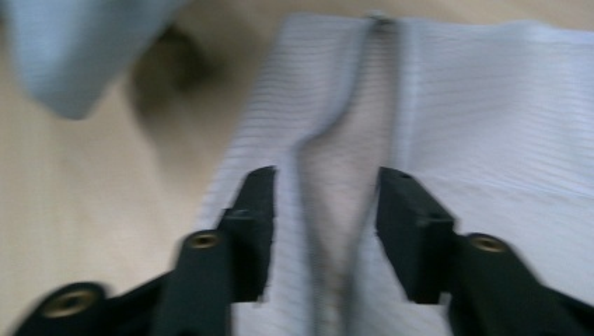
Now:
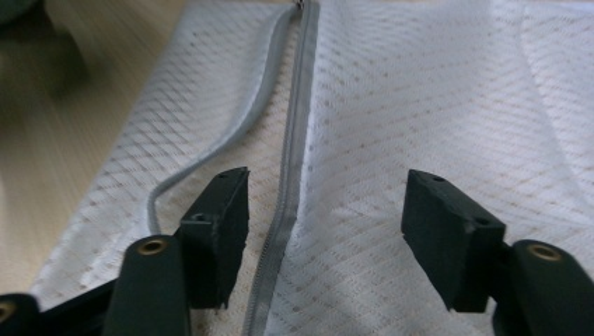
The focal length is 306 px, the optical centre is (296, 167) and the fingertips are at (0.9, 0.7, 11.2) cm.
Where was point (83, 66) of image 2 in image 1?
[206, 62]
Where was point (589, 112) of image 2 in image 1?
out of view
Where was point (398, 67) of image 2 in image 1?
[459, 76]
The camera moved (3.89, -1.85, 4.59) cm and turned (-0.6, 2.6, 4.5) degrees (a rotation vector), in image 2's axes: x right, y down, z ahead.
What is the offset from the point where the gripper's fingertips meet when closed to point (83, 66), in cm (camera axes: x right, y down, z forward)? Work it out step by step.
Same point in image 1: (206, 62)
Lens distortion: small
Without the rotation = (206, 62) rotated by (0.6, -2.6, -4.5) degrees = (182, 65)
Parallax in x = 182 − 83 = 99 px
Pixels from centre = 182 − 296 = -114 px
Depth = (focal length × move right − pixels from centre × move ahead) ÷ parallax = (306 × 3.89 − (-114) × 4.59) ÷ 99 = (1190.34 − (-523.26)) ÷ 99 = 1713.6 ÷ 99 = 17.3 cm
Right of the camera ≈ -12.2 cm
Down from the camera ≈ -5.8 cm
From the fingertips = (right, down, depth) − fingertips = (-12.2, -5.8, 17.3) − (0.9, 0.7, 11.2) = (-13.1, -6.5, 6.1) cm
Between the fingers? no
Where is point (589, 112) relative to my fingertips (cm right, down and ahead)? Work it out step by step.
Same point in image 1: out of view, so can't triangulate
Estimated depth ≈ 13.5 cm
Right of the camera = (x − centre x) × depth ÷ focal length = (589 − 296) × 13.5 ÷ 306 = 12.9 cm
Down from the camera = (y − centre y) × depth ÷ focal length = (112 − 167) × 13.5 ÷ 306 = -2.4 cm
From the fingertips = (right, down, depth) − fingertips = (12.9, -2.4, 13.5) − (0.9, 0.7, 11.2) = (12.0, -3.1, 2.3) cm
Between the fingers? no
